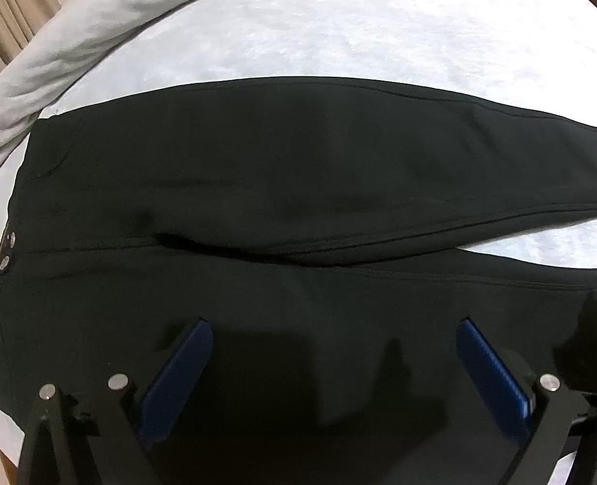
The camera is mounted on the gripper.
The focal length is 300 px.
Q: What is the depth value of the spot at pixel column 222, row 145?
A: 21.5 cm
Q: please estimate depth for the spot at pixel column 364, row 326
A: 16.9 cm
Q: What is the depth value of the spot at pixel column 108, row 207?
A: 20.8 cm
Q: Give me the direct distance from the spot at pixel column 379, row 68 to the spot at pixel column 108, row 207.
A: 30.7 cm
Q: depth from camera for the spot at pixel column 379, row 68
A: 28.5 cm
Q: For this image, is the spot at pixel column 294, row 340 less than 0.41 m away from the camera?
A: Yes
